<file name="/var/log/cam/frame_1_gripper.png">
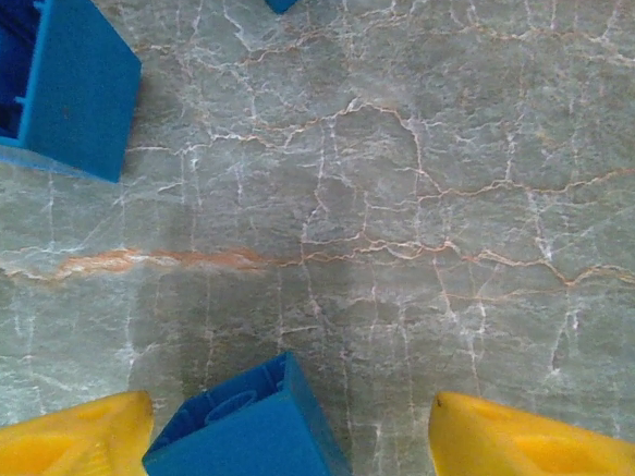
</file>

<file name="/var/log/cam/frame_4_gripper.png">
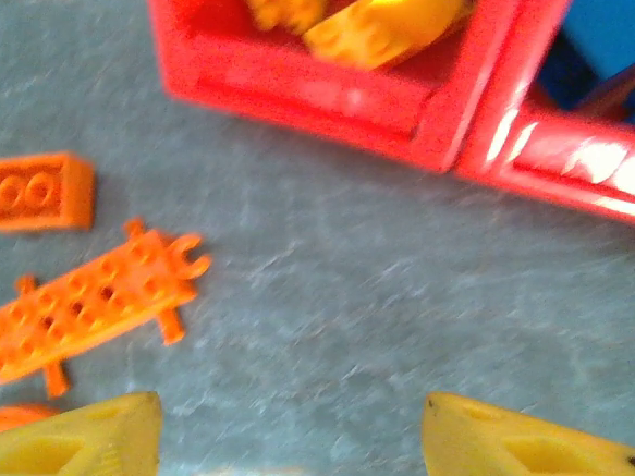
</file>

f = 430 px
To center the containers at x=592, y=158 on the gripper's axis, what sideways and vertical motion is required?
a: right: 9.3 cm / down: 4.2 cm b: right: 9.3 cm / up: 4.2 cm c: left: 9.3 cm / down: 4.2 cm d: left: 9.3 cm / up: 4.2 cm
b
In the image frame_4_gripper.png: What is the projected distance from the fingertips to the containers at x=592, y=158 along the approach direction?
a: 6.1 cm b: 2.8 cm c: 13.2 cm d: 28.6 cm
a
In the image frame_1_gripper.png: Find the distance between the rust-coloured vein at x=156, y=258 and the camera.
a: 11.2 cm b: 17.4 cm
a
